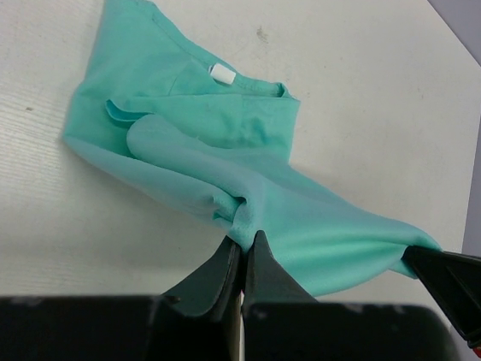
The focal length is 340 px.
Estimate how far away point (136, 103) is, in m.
0.30
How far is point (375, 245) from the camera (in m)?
0.26
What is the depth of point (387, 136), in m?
0.55
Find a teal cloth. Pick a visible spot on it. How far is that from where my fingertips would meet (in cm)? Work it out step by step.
Where the fingertips would meet: at (250, 235), depth ~ 14.9 cm
Teal cloth: at (201, 144), depth ~ 32.5 cm
Ahead = object depth - fingertip depth = 32.5 - 14.9 = 17.6 cm
Right of the fingertips ~ -5.3 cm
Down from the fingertips ~ -6.8 cm
Distance = sqrt(ahead**2 + right**2 + down**2) = sqrt(17.6**2 + (-5.3)**2 + (-6.8)**2) = 19.6 cm
